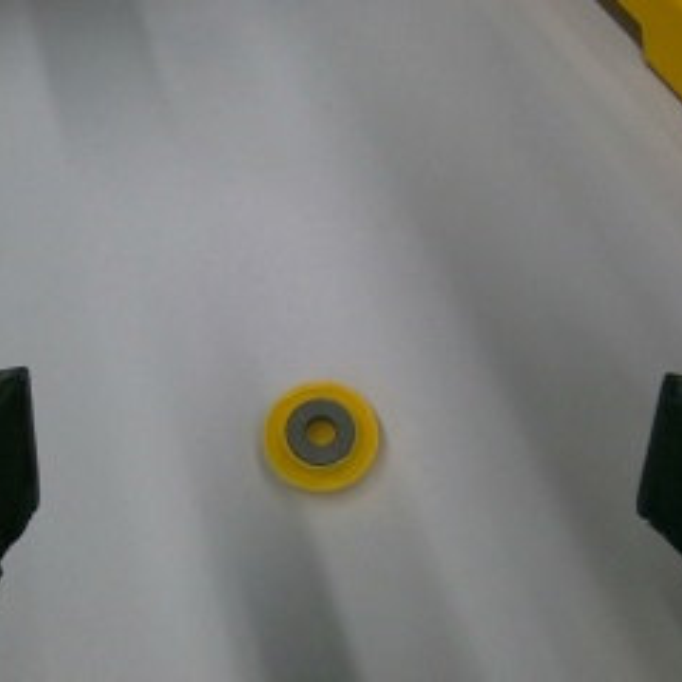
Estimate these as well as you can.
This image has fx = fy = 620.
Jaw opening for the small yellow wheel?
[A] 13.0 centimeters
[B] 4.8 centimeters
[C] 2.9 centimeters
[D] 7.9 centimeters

C

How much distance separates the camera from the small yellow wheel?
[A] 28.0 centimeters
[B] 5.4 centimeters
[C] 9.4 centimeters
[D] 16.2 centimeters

D

